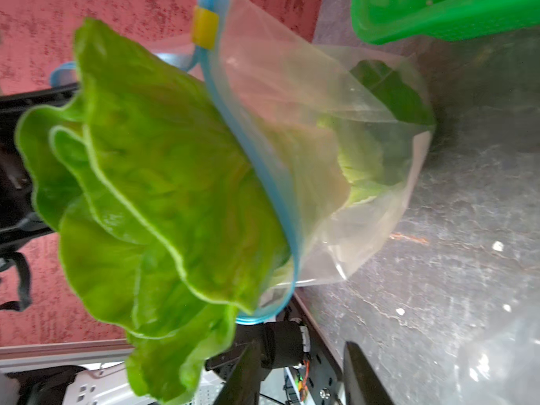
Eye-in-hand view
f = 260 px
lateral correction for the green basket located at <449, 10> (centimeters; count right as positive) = +9.6
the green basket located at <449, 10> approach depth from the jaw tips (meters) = 0.143
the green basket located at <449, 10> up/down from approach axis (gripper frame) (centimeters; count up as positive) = +11.9
